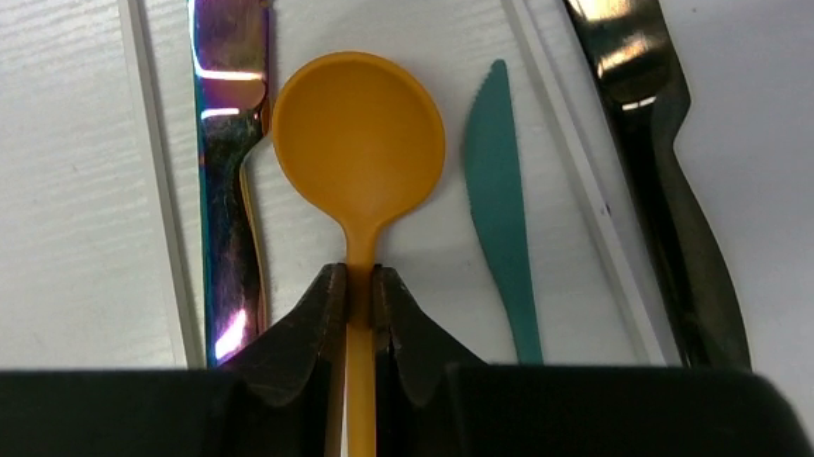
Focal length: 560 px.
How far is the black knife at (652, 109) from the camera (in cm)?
12.8
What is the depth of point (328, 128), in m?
0.133
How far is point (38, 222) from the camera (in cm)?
15.5
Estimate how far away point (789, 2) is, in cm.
12.6
